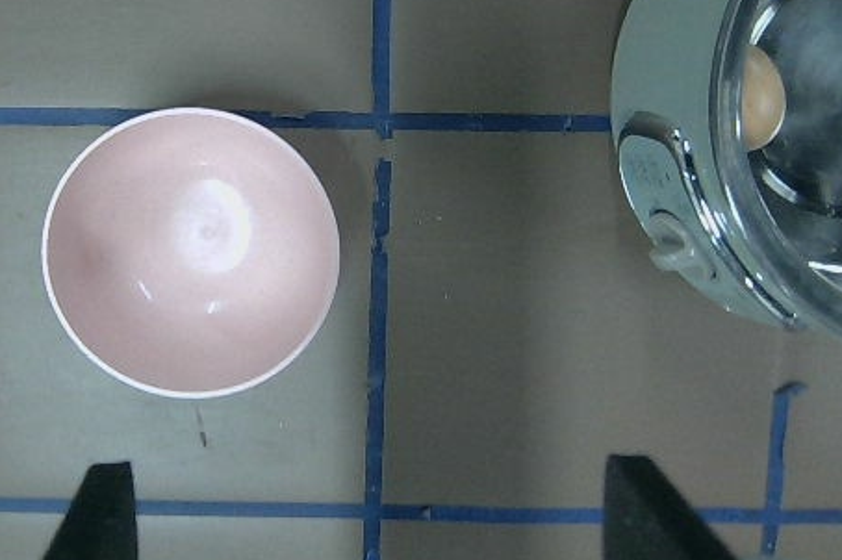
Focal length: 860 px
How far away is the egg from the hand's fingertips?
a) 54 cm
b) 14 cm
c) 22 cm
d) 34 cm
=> d
